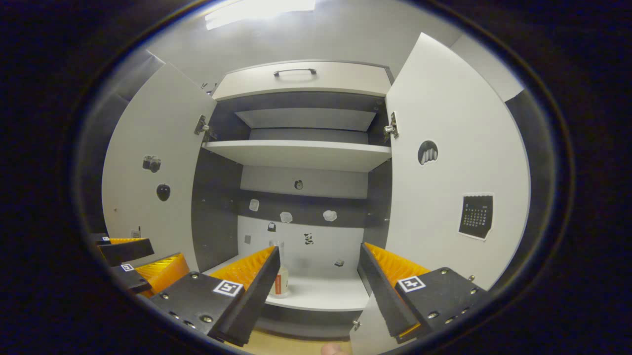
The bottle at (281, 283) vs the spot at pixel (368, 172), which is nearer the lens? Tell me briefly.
Closer: the bottle at (281, 283)
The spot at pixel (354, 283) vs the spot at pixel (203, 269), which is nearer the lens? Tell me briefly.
Closer: the spot at pixel (203, 269)
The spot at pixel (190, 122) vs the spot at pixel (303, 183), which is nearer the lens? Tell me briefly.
Closer: the spot at pixel (190, 122)
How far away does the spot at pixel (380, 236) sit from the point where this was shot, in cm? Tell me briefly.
35.4 centimeters or so.
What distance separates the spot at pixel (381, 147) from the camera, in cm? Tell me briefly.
Roughly 31.6 centimeters from the viewpoint.
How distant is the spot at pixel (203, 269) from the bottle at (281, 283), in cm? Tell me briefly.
About 24.0 centimeters, straight-line.
